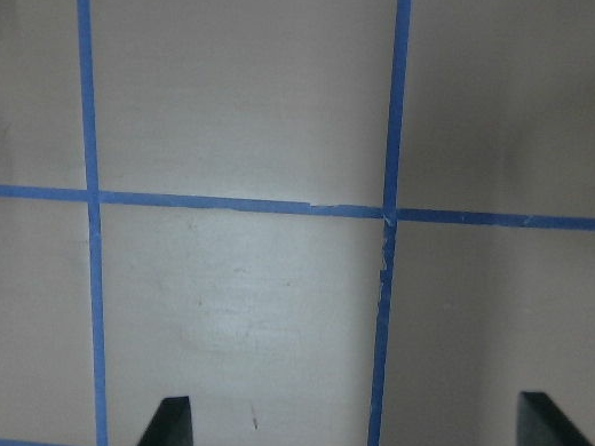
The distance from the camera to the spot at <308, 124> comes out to 40.3 cm.
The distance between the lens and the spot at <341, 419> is 45.3 cm.
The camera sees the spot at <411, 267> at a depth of 41.9 cm.
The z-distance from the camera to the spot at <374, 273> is 42.3 cm.
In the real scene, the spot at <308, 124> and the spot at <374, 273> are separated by 12.9 cm, point to point.
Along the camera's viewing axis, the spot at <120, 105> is 41.6 cm out.
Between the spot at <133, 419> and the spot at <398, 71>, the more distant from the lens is the spot at <133, 419>.
